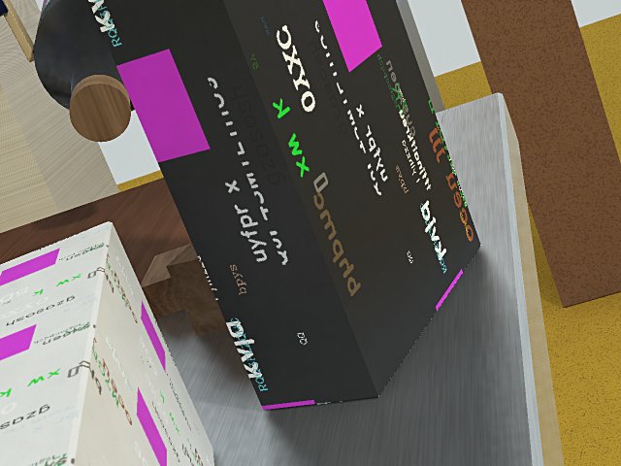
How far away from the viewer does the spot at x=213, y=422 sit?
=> 331 mm
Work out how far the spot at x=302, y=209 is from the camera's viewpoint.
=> 291 mm
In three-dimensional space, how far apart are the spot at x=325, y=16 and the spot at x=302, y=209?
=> 60 mm
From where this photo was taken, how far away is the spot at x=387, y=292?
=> 320 mm
